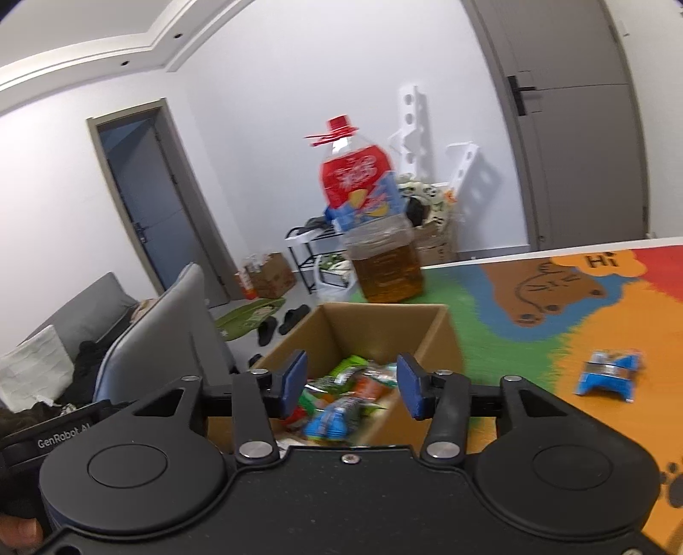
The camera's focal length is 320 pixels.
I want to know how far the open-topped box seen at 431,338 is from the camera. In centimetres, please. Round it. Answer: 23
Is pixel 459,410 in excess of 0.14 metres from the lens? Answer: no
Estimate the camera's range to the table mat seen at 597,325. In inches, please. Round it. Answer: 11
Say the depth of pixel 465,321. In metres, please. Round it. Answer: 0.40
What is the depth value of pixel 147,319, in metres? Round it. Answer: 0.40
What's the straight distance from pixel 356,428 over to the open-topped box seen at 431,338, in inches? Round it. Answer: 3
